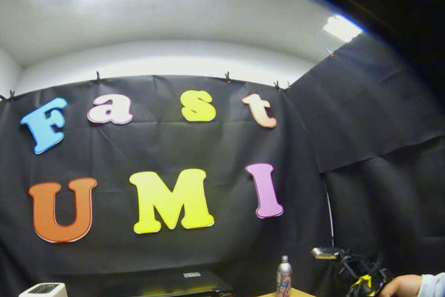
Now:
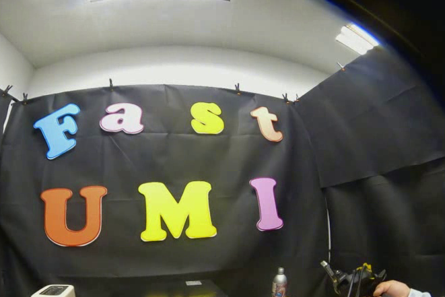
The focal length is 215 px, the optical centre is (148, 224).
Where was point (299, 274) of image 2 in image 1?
[304, 262]
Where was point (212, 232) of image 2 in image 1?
[209, 221]
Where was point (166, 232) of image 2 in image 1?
[161, 223]
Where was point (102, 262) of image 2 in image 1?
[94, 257]
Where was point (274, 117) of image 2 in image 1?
[266, 104]
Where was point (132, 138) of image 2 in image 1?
[121, 128]
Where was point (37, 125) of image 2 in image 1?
[24, 121]
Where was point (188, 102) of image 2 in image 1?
[177, 90]
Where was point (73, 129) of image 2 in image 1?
[61, 122]
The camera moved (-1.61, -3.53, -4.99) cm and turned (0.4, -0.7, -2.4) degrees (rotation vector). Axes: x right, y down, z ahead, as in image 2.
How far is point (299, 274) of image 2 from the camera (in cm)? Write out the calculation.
In image 1: (304, 262)
Lens distortion: too large to triangulate
Depth by eye: about 85.7 cm
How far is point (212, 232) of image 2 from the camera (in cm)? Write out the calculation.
In image 1: (209, 221)
Lens distortion: small
Corrected for the turn = (209, 221) rotated by (-0.4, 0.7, 2.4) degrees = (212, 225)
Disparity in y = 225 - 232 = -7 px, too small to triangulate
Depth by eye: about 90.6 cm
